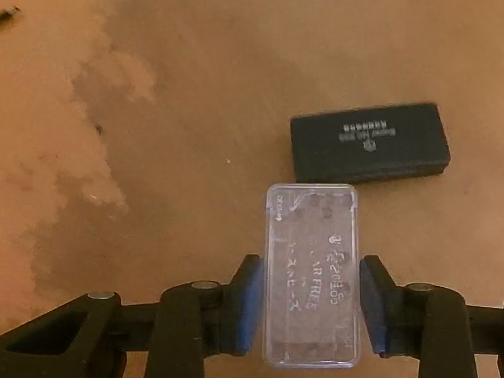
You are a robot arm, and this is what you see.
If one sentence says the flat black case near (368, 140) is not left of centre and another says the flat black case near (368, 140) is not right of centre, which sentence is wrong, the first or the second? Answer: The second.
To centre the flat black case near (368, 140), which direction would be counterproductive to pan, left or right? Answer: Left.
